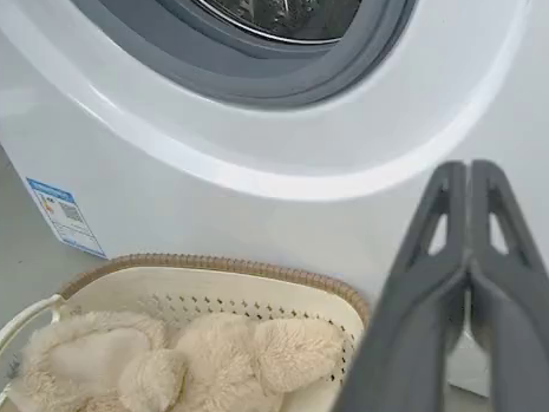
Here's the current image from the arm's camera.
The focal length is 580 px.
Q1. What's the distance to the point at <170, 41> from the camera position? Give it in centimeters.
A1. Maybe 51.0 cm.

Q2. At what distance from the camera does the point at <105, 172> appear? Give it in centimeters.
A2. I'd estimate 63.7 cm.

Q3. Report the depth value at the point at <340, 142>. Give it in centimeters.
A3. 45.2 cm from the camera.

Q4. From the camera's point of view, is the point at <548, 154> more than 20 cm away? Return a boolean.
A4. True

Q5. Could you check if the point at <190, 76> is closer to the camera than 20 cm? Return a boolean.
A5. False

